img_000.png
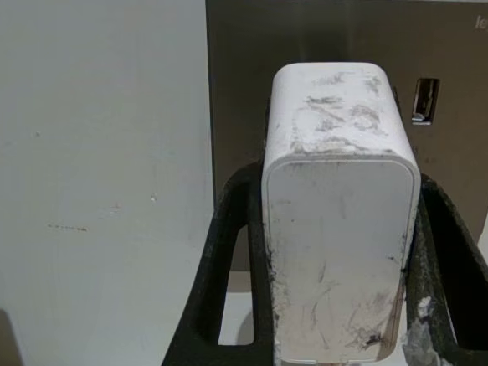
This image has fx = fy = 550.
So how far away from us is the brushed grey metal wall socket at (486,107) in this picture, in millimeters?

152

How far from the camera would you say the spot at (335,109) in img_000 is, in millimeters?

112

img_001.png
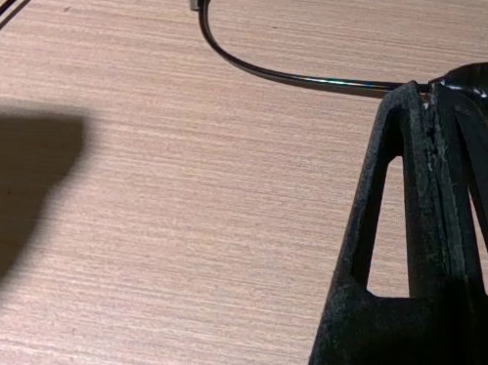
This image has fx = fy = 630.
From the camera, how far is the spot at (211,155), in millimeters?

331

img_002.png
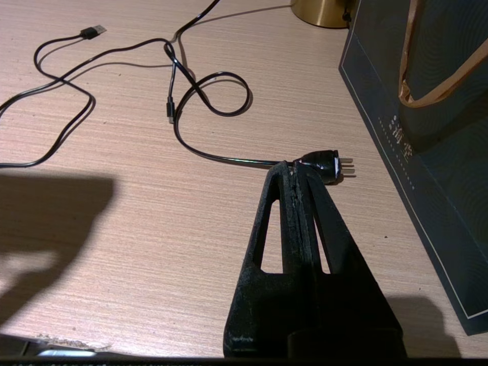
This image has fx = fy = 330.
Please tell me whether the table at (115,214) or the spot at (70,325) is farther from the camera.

table at (115,214)

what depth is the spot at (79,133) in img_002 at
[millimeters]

372

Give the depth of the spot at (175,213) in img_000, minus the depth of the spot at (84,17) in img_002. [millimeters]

-314

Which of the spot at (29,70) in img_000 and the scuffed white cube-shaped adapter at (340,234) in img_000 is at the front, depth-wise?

scuffed white cube-shaped adapter at (340,234) in img_000

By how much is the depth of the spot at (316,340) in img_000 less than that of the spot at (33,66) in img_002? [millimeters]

312

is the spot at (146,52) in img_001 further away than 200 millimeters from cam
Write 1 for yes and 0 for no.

1

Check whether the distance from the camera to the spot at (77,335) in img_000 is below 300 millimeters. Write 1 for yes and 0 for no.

1

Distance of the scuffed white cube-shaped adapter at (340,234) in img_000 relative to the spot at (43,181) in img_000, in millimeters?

108

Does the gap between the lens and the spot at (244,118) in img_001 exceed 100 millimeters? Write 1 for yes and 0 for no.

1

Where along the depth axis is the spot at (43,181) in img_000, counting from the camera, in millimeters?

177

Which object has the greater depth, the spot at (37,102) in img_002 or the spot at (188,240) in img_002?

spot at (37,102) in img_002

